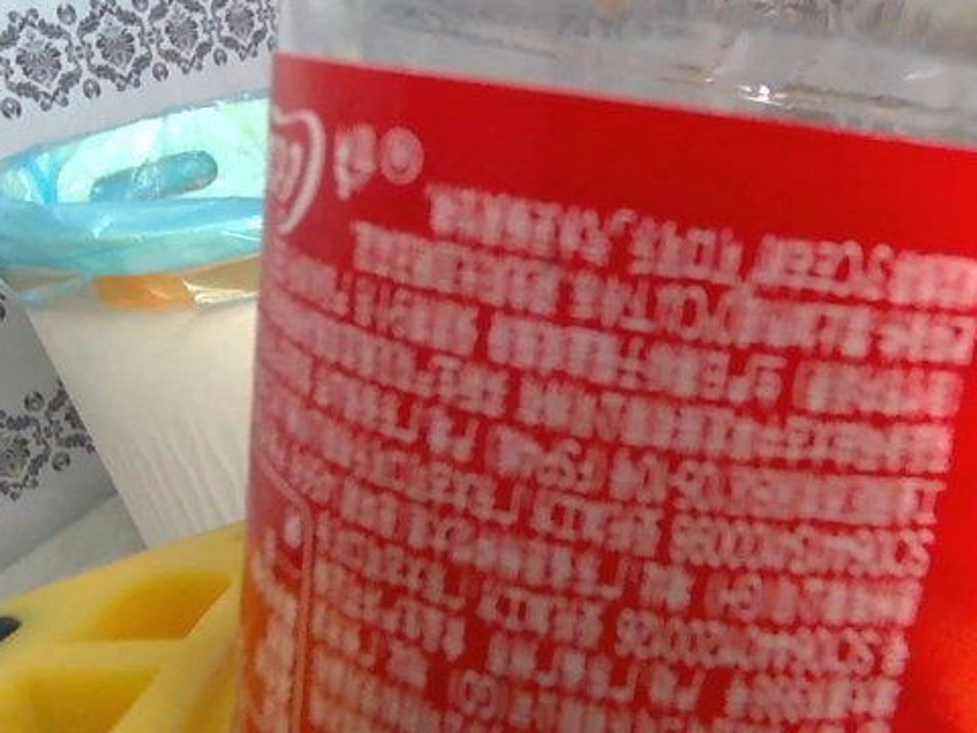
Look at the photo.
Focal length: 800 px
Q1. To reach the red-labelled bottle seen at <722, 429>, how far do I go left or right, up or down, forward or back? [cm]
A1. 0.6 right, 4.1 up and 3.1 back

